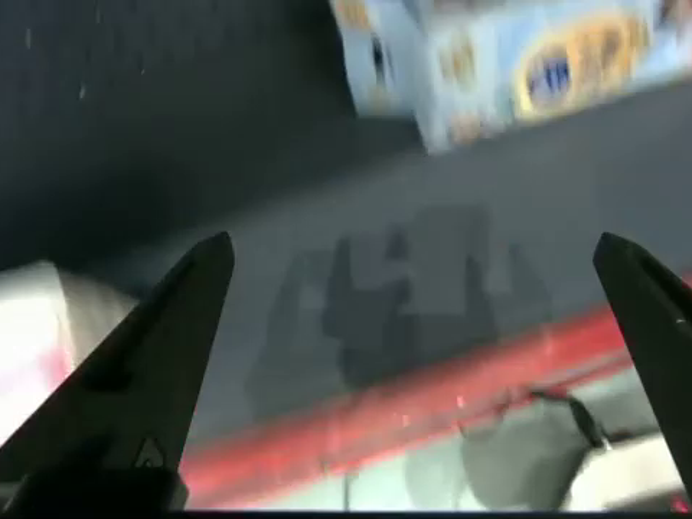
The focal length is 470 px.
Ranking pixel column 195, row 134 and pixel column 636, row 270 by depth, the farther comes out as pixel column 195, row 134.
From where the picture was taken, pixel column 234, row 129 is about 37.3 centimeters away.
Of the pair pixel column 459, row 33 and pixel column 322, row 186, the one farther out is pixel column 322, row 186.
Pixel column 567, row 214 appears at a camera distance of 29.1 centimeters.
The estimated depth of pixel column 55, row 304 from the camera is 23.3 centimeters.
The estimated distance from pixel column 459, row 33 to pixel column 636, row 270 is 17.4 centimeters.
